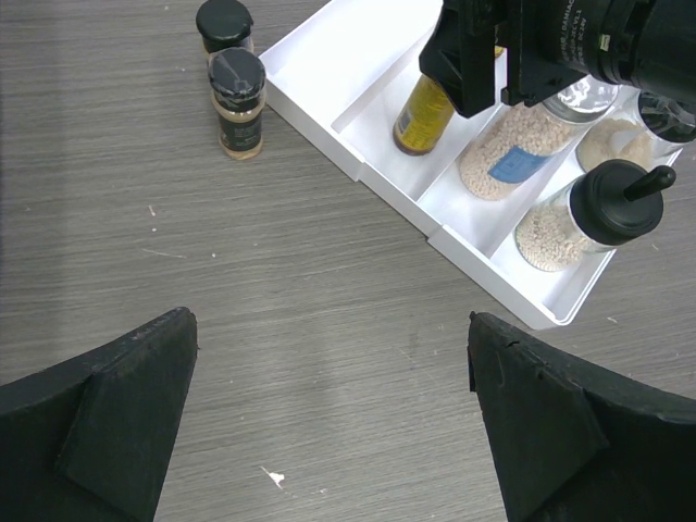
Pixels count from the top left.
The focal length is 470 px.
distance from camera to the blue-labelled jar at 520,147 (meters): 0.36
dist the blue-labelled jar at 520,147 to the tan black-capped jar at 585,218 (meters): 0.07
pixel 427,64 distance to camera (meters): 0.32
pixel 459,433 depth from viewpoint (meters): 0.40
